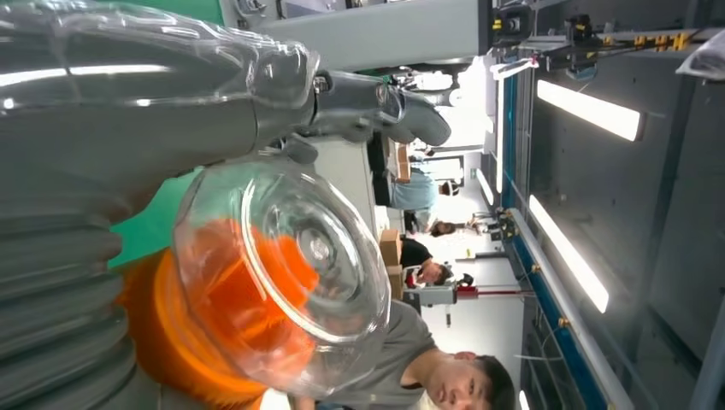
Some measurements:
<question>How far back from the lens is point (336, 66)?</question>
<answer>It's 4.5 feet away.</answer>
